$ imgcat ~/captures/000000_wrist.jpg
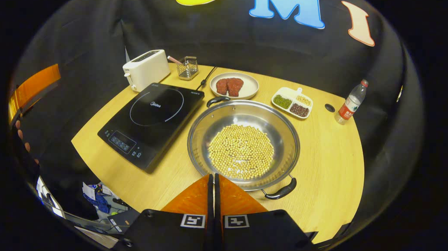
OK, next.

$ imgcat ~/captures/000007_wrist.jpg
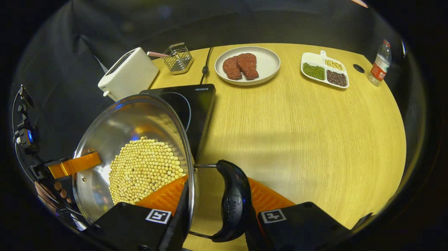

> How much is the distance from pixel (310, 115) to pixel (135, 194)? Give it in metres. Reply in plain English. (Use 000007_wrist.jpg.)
Close to 0.385 m.
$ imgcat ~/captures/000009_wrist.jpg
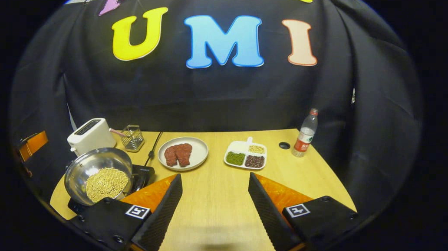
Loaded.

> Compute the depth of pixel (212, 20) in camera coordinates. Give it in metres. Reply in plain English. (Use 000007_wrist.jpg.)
Somewhere near 0.391 m.
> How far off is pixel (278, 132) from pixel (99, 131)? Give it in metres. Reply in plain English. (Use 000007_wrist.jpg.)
Straight line: 0.364 m.
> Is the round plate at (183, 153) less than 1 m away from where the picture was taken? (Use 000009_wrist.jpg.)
yes
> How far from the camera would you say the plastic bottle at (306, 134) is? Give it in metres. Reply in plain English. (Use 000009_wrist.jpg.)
Estimated at 0.460 m.
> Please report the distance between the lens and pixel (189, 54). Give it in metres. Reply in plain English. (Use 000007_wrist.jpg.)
It's roughly 0.461 m from the lens.
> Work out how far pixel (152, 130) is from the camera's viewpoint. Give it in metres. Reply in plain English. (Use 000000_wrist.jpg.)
Depth: 0.351 m.
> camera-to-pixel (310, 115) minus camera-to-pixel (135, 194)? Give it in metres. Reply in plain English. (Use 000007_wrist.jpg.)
By about 0.120 m.
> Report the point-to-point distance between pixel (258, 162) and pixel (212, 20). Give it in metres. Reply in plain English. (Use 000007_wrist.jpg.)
0.573 m
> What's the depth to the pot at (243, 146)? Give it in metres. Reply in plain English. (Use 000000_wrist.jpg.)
Somewhere near 0.372 m.
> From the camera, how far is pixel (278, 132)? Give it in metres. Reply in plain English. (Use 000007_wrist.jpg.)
Pixel (278, 132) sits about 0.283 m away.
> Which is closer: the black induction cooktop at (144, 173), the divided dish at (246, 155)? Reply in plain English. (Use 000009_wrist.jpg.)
Looks like the black induction cooktop.
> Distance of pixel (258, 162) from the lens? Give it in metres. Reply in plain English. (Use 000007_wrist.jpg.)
Around 0.263 m.
